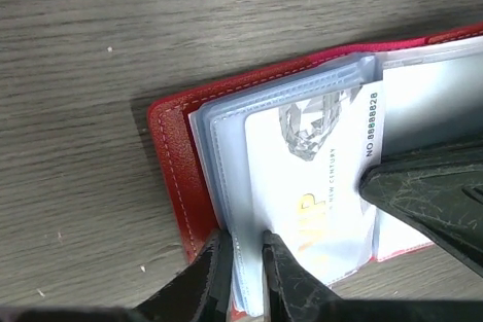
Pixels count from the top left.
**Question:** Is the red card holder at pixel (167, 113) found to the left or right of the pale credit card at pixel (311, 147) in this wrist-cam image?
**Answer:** Left.

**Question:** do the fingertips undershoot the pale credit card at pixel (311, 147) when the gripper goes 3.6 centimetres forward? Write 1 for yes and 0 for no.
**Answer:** 0

